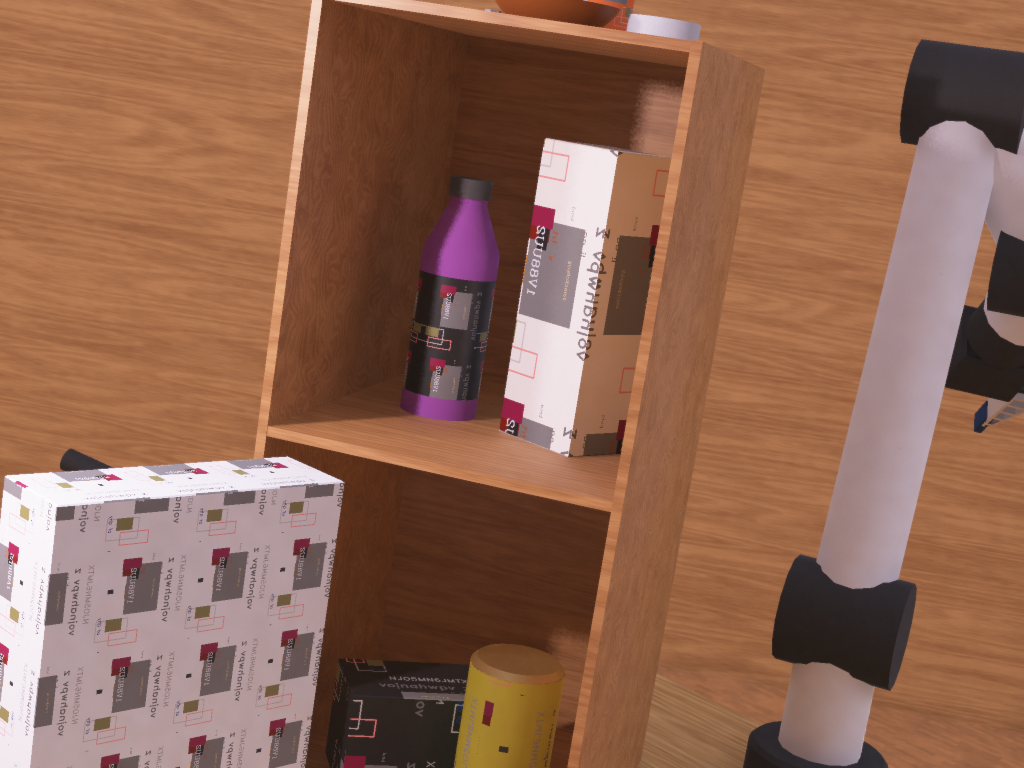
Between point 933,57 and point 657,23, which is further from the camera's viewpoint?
point 933,57

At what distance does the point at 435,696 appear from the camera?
3.701 ft

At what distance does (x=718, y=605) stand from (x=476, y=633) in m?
2.477

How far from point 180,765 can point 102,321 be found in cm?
299.9

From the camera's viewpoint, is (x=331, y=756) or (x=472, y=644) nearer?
(x=331, y=756)

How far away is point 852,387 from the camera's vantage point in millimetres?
3592

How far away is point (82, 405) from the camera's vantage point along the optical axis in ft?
12.452

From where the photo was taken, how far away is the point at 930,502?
361.6 cm

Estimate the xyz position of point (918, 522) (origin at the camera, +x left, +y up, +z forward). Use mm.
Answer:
(-930, -317, 3627)

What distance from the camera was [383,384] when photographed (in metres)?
1.194

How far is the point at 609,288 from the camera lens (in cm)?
103.6

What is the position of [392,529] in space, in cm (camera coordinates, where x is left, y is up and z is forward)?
(9.8, -11.9, 130.2)

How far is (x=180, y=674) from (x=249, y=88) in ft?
9.550

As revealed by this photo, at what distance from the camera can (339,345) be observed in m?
1.100

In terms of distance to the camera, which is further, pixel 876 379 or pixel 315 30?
pixel 876 379

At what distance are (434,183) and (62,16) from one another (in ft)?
8.833

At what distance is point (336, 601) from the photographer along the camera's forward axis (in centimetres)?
120.1

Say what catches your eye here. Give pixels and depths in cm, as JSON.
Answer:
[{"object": "bottle", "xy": [453, 307], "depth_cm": 108.7}]
